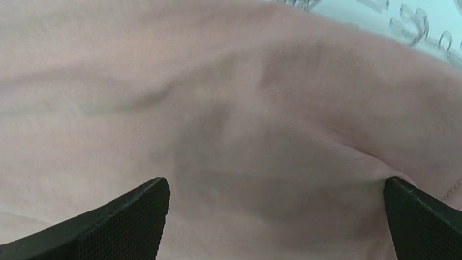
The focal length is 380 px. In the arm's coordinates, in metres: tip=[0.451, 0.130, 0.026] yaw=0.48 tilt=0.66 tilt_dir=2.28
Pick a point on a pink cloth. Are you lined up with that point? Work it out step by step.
Pink cloth: pixel (275, 114)
Where the gripper would land if lowered straight down: (278, 180)
Offset right in the image: about 0.000 m
Offset up in the image: about 0.027 m
Image right, in the arm's axes = (cos(yaw), sin(yaw)) = (cos(0.48), sin(0.48)) = (0.887, 0.462)
Image up, in the arm's axes = (-sin(yaw), cos(yaw)) = (-0.462, 0.887)
Move = offset right * image right + offset up * image up = 0.000 * (0.887, 0.462) + 0.027 * (-0.462, 0.887) = (-0.012, 0.024) m
Goal = tip + move = (0.451, 0.130) + (-0.012, 0.024) = (0.439, 0.154) m
Length of the move = sqrt((-0.012)^2 + 0.024^2) = 0.027 m
Lined up (within 0.02 m)? 0.027 >= 0.02, so no
